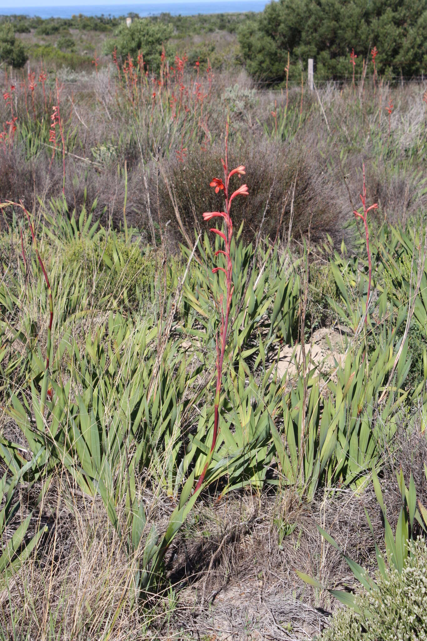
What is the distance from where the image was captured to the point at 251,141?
16.1 ft

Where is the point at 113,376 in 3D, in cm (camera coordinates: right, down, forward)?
(-41, 22, 206)

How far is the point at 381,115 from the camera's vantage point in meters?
6.41

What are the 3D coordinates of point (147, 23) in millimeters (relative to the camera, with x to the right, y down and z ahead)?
(-1775, -7933, 13648)

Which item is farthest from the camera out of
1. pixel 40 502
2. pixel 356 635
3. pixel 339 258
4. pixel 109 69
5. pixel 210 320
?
pixel 109 69

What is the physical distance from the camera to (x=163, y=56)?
614cm

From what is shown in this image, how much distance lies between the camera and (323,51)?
13.6 metres

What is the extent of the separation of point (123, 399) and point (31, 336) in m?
0.84

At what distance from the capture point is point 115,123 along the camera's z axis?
5859 millimetres

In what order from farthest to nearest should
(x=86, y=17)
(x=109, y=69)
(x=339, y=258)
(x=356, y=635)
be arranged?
1. (x=86, y=17)
2. (x=109, y=69)
3. (x=339, y=258)
4. (x=356, y=635)

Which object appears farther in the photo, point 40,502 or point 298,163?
point 298,163

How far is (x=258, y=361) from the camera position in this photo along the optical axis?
2.34 m

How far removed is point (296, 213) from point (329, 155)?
163cm

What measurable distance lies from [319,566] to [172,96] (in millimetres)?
5591

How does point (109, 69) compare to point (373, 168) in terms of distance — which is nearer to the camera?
point (373, 168)

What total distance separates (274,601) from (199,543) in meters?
0.28

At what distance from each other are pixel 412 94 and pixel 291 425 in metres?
8.95

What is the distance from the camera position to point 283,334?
8.70ft

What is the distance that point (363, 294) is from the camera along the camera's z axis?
289 centimetres

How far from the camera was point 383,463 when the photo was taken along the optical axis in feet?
6.05

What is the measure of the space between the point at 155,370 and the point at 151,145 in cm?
373

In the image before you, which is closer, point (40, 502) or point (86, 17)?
point (40, 502)

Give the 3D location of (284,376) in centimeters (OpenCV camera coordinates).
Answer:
(29, 23, 206)
